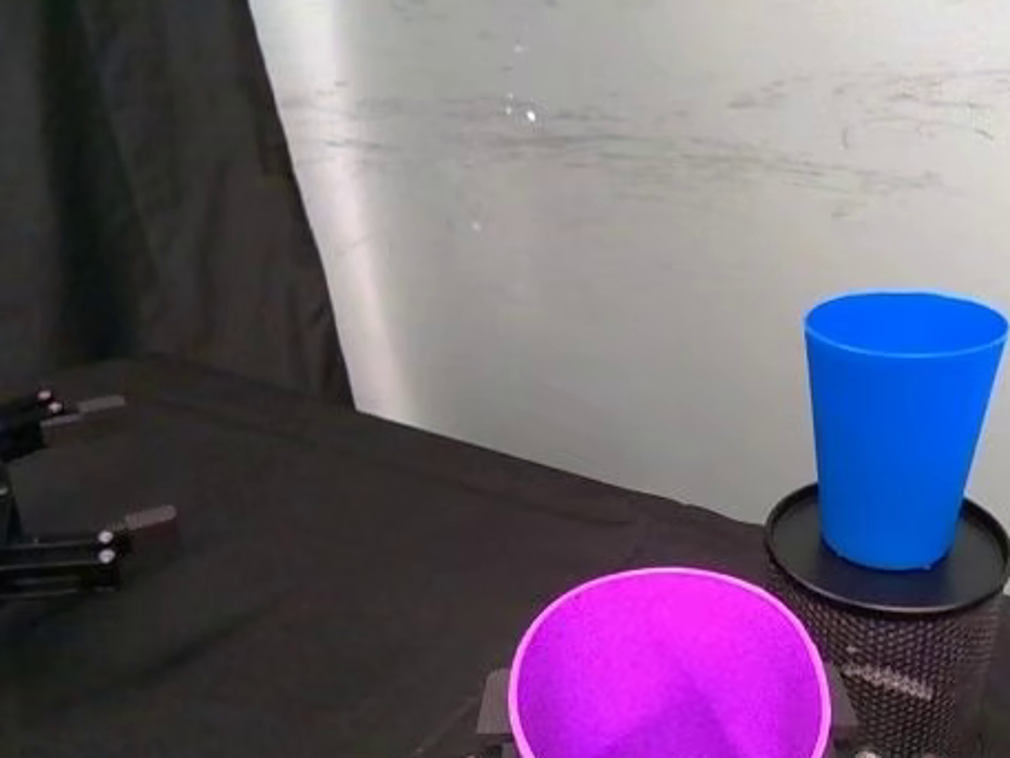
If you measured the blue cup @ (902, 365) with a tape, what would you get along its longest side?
9.6cm.

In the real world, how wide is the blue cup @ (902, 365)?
5.1cm.

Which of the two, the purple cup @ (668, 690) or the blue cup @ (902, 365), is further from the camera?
The blue cup.

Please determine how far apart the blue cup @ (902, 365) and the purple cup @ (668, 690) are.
13.2cm.

